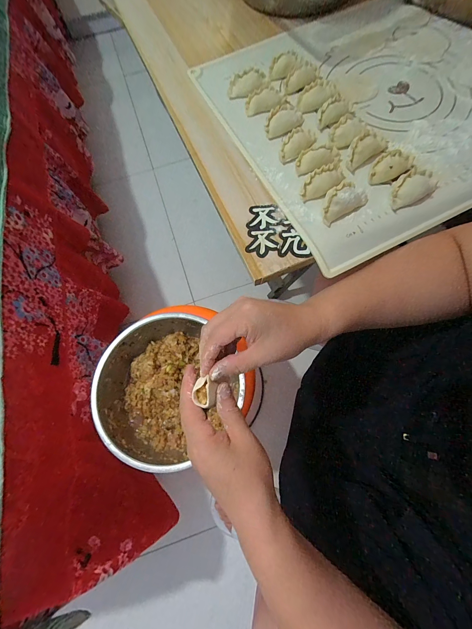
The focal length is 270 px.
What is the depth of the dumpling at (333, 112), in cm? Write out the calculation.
Endpoints: (318, 127), (348, 101)
True size ≈ 5.1 cm
Size in the image = √((348 − 318)² + (127 − 101)²) = 40 px
Depth = focal length × true size / size in the image = 270 × 5.1 / 40 = 34.4 cm
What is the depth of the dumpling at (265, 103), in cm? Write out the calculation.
Endpoints: (246, 114), (279, 92)
True size ≈ 5.6 cm
Size in the image = √((279 − 246)² + (114 − 92)²) = 40 px
Depth = focal length × true size / size in the image = 270 × 5.6 / 40 = 37.8 cm
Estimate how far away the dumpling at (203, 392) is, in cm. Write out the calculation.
Endpoints: (207, 375), (207, 409)
True size ≈ 3.3 cm
Size in the image = 409 − 375 = 34 px
Depth = focal length × true size / size in the image = 270 × 3.3 / 34 = 26.2 cm
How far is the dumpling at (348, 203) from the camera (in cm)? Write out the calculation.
Endpoints: (323, 221), (366, 193)
True size ≈ 5.9 cm
Size in the image = √((366 − 323)² + (221 − 193)²) = 51 px
Depth = focal length × true size / size in the image = 270 × 5.9 / 51 = 31.2 cm
